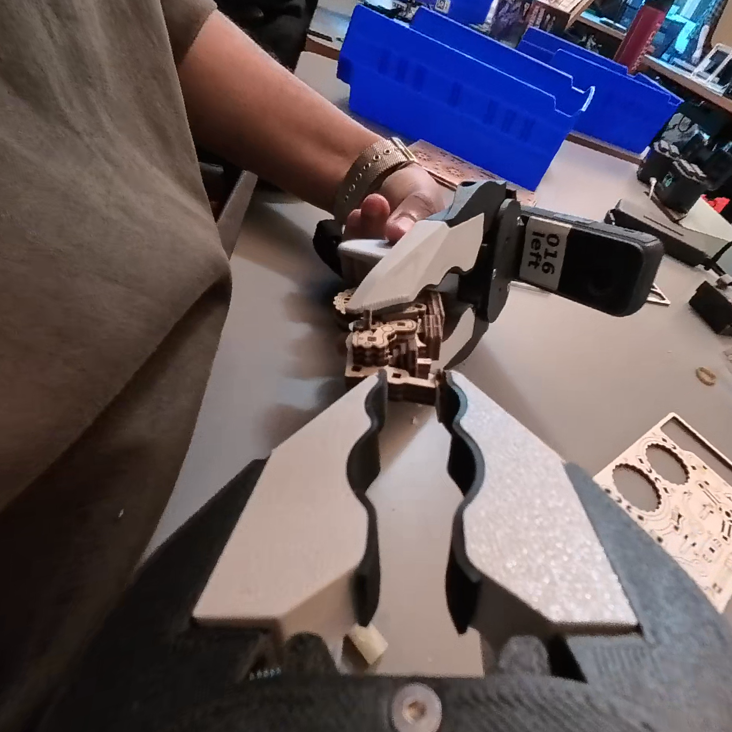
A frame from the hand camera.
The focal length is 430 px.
Q: the depth at the grey table located at x=571, y=372?
A: 31 centimetres
Q: the depth at the surface at x=223, y=340?
A: 26 centimetres
Q: the depth at the surface at x=583, y=82?
A: 82 centimetres
Q: the depth at the surface at x=70, y=204?
A: 14 centimetres
Q: the depth at the surface at x=291, y=469?
A: 9 centimetres
Q: the depth at the surface at x=571, y=356?
A: 33 centimetres
Q: Is the surface at x=96, y=256 less than 30 centimetres out from the lens? (Y/N)
A: Y
